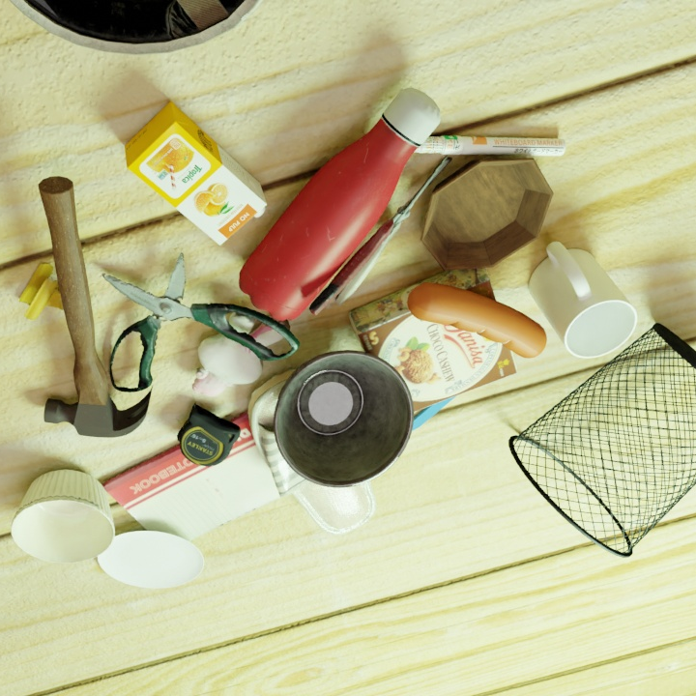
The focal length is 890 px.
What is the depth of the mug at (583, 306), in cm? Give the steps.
Opposite edges: (547, 246), (623, 344)
Real size across the line of sight: about 12.6 cm
Size in pixels = sqrt((623 - 547)^2 + (344 - 246)^2) = 124 px
Distance = focal length * real size / size in pixels = 890 * 12.6 / 124 = 90.4 cm
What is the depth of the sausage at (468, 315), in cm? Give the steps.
Opposite edges: (409, 292), (545, 343)
Real size across the line of sight: about 14.5 cm
Size in pixels = sqrt((545 - 409)^2 + (343 - 292)^2) = 145 px
Distance = focal length * real size / size in pixels = 890 * 14.5 / 145 = 89.0 cm
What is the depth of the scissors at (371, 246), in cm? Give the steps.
Opposite edges: (450, 156), (318, 313)
Real size across the line of sight: about 19.5 cm
Size in pixels = sqrt((450 - 318)^2 + (313 - 156)^2) = 205 px
Distance = focal length * real size / size in pixels = 890 * 19.5 / 205 = 84.7 cm
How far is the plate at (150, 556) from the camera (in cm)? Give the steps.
Opposite edges: (96, 558), (203, 566)
Real size across the line of sight: about 13.7 cm
Size in pixels = sqrt((203 - 96)^2 + (566 - 558)^2) = 107 px
Distance = focal length * real size / size in pixels = 890 * 13.7 / 107 = 114.0 cm
